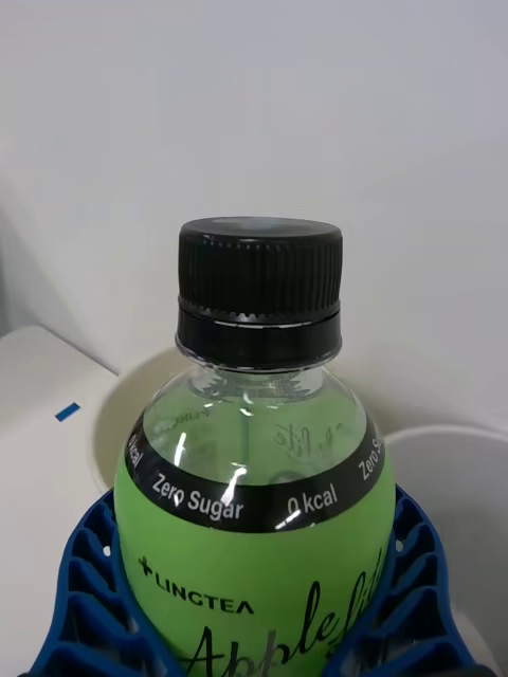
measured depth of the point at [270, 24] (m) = 0.257
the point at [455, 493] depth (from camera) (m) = 0.337
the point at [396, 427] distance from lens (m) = 0.377
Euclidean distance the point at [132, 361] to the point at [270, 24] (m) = 0.484
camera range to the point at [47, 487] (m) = 0.543
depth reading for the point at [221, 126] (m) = 0.315
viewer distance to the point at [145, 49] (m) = 0.322
